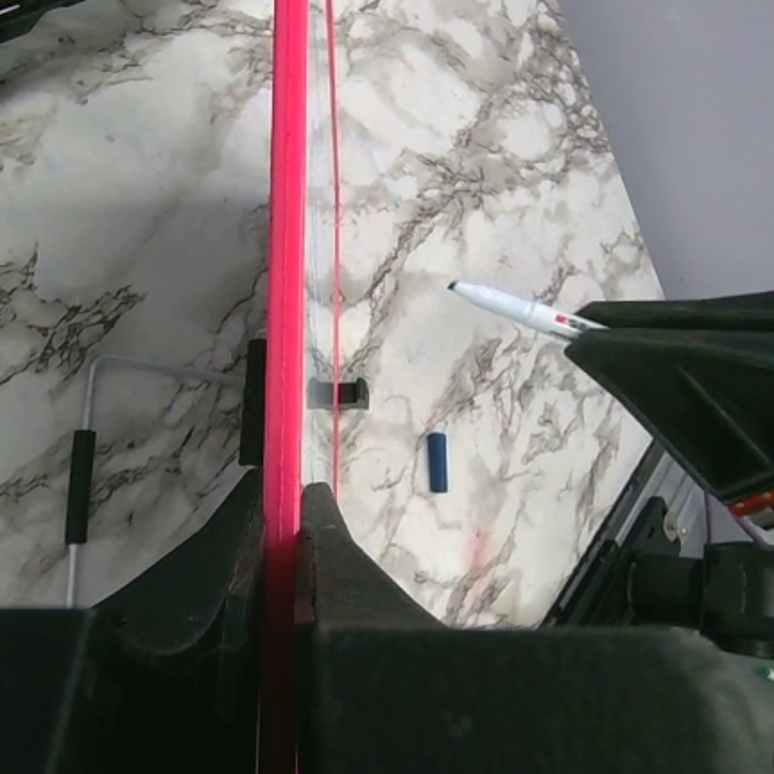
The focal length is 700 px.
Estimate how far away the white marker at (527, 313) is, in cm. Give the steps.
Physical size ~ 5.0 cm
Edge pixels: (450, 285), (582, 333)
Size in pixels = sqrt((582 - 450)**2 + (333 - 285)**2) = 140 px
Depth = focal length * physical size / size in pixels = 700 * 5.0 / 140 = 25.0 cm
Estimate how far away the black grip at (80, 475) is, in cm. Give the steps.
Physical size ~ 5.4 cm
Edge pixels: (74, 544), (85, 430)
Size in pixels = sqrt((85 - 74)**2 + (544 - 430)**2) = 115 px
Depth = focal length * physical size / size in pixels = 700 * 5.4 / 115 = 32.9 cm
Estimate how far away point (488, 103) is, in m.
0.579
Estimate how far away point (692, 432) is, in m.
0.254
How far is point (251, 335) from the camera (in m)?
0.406
